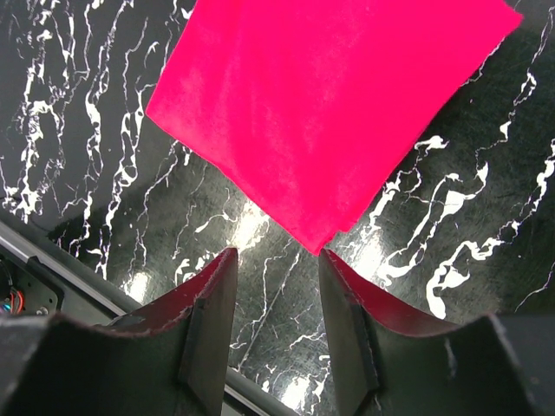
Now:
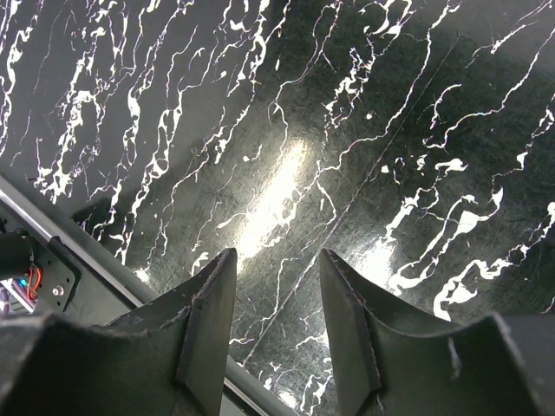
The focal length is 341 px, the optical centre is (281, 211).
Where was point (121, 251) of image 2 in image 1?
[101, 266]
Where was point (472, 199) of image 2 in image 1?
[456, 178]
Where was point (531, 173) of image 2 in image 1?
[516, 144]
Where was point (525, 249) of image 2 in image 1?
[516, 225]
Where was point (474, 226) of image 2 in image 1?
[461, 206]
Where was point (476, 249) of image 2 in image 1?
[465, 229]
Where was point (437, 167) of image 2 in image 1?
[416, 147]
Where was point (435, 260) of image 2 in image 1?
[424, 245]
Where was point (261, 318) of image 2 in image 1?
[251, 321]
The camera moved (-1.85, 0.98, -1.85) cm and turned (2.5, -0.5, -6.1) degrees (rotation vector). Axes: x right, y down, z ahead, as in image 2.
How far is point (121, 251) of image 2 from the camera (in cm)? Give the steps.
In image 1: (101, 266)
Lens distortion: small
Corrected for the turn = (101, 266) rotated by (-2.5, 0.5, 6.1) degrees = (98, 262)
Disparity in x = 98 - 121 = -23 px
Pixels from centre = 98 - 281 = -183 px
Depth = (focal length · move right - pixels from centre · move ahead) / disparity = (341 · (-1.85) - (-183) · (-1.85)) / (-23) = (-630.85 - 338.55) / (-23) = -969.4 / (-23) = 42.1 cm
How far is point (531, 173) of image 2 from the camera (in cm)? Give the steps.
In image 1: (516, 144)
Lens distortion: small
Corrected for the turn = (516, 144) rotated by (-2.5, 0.5, 6.1) degrees = (524, 184)
Disparity in y = 184 - 173 = 11 px
Pixels from centre = 184 - 211 = -27 px
Depth = (focal length · move down - pixels from centre · move ahead) / disparity = (341 · 0.98 - (-27) · (-1.85)) / 11 = (334.18 - 49.95) / 11 = 284.23 / 11 = 25.8 cm
